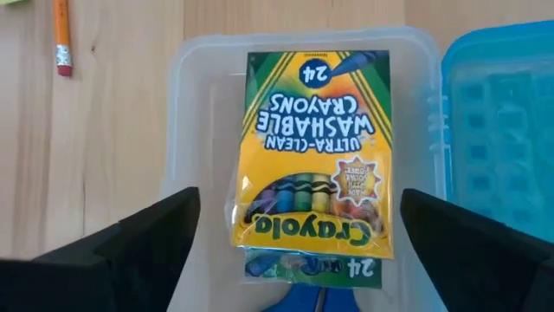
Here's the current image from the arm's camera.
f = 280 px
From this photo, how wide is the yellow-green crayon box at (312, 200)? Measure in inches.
Approximately 2.6 in.

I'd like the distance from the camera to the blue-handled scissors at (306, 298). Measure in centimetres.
Roughly 15.4 cm.

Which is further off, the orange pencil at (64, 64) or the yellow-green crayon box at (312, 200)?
I'd go with the orange pencil.

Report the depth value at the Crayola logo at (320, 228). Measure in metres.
0.118 m from the camera.

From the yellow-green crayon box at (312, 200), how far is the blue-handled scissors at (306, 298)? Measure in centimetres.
6.9 cm or so.

